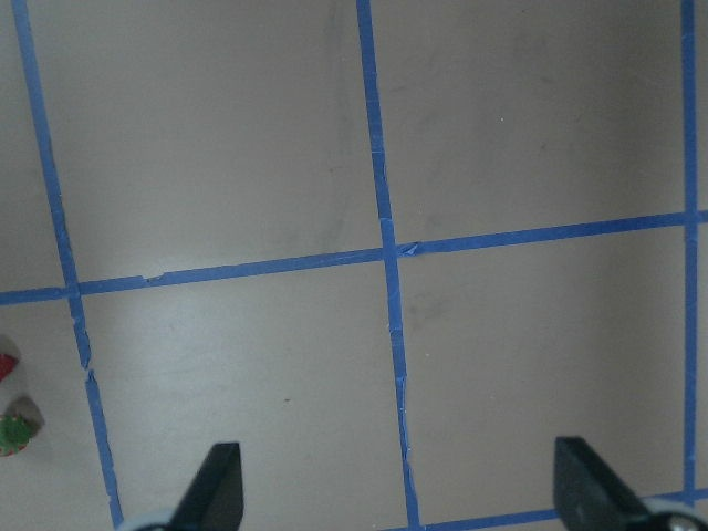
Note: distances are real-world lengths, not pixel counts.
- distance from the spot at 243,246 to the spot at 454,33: 21.8 centimeters
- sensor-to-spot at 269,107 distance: 37.4 centimeters
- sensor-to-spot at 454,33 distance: 36.9 centimeters
